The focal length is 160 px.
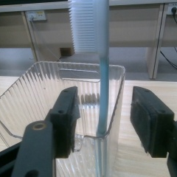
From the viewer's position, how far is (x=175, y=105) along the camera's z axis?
280 mm

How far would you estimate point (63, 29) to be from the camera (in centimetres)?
141.8

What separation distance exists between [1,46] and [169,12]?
5.087ft

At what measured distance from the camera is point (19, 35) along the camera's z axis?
151.7 centimetres

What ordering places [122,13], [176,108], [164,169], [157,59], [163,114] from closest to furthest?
[163,114] → [164,169] → [176,108] → [122,13] → [157,59]

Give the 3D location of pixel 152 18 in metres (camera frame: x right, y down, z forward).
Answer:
(0.505, -0.552, 1.256)

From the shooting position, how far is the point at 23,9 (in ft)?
4.444

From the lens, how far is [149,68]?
5.127 ft

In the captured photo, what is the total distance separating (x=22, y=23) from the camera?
144.3cm

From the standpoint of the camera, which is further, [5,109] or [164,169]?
[164,169]

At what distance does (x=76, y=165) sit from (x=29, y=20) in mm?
1533

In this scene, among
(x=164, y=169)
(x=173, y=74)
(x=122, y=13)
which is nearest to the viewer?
(x=164, y=169)

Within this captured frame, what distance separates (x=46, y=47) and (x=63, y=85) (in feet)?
4.774

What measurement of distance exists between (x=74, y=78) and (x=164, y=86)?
223 millimetres

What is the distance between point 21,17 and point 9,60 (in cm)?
100.7

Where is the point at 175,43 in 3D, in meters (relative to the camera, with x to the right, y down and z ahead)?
(0.729, -0.378, 1.320)

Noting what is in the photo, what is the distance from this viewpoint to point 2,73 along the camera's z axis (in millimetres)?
1916

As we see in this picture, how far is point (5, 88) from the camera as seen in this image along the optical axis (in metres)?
0.378

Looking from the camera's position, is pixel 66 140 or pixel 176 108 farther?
pixel 176 108

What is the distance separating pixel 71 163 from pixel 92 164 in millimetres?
18

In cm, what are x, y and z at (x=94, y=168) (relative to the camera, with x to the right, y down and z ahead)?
(0.5, 6.3, 12.6)

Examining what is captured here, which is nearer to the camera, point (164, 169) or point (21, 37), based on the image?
point (164, 169)

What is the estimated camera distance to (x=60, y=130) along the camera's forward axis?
0.072 meters
